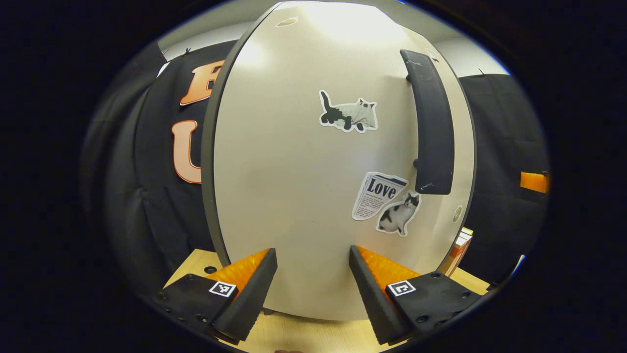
In this image, the depth of the surface at (360, 80) is roughly 13.4 cm.
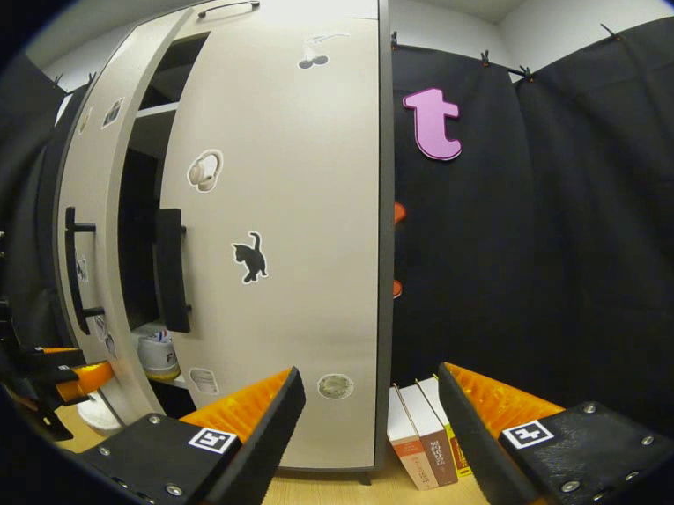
In this image, the depth of the surface at (410, 52) is roughly 74.1 cm.
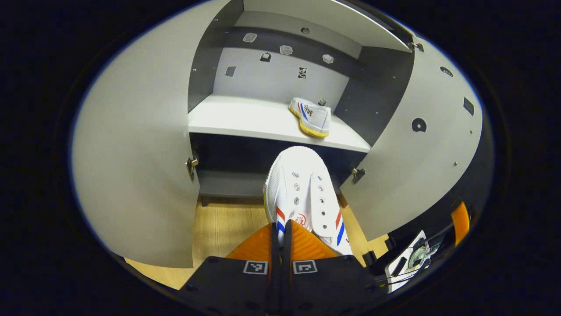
In this image, the depth of the white shoe at (302, 192) is roughly 15.7 cm.
